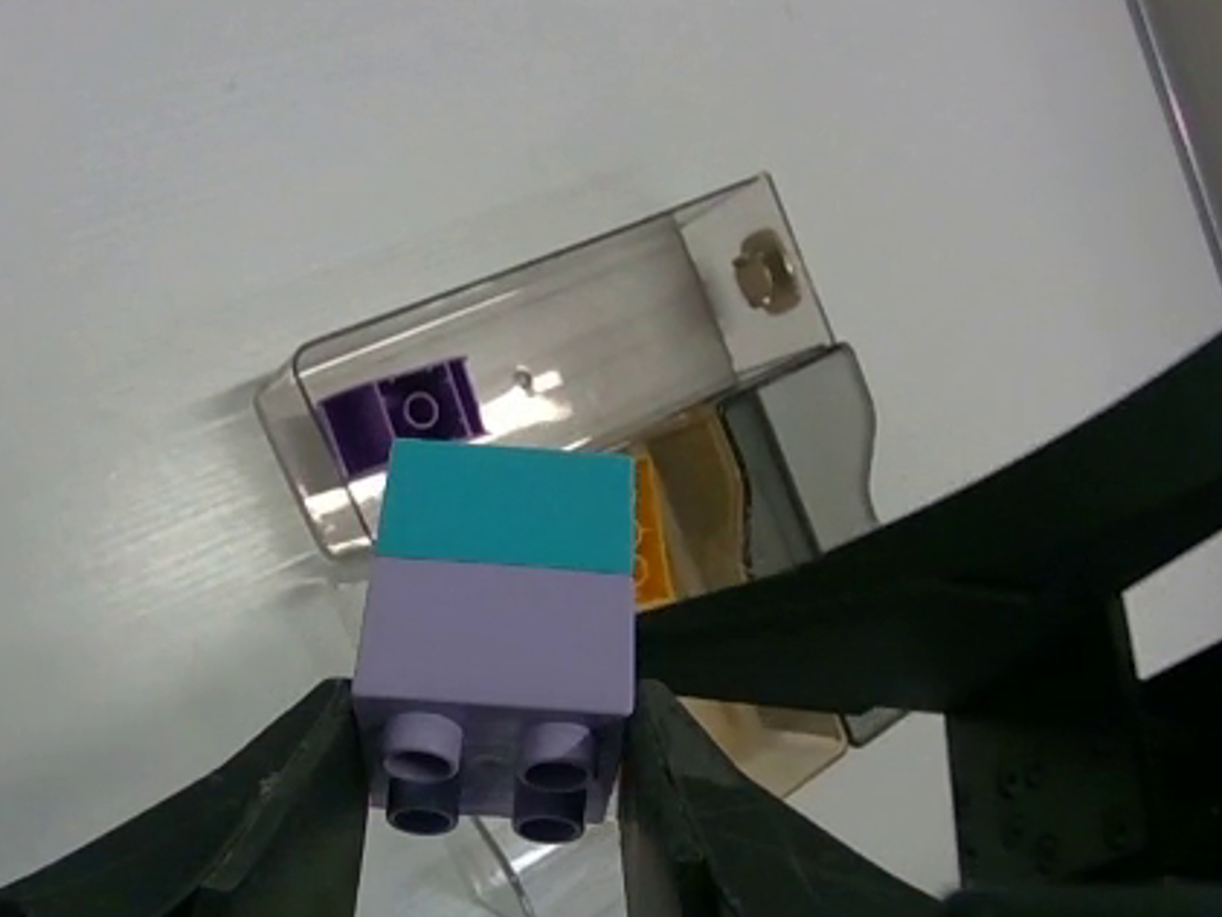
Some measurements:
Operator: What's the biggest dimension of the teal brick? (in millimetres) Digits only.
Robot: 30
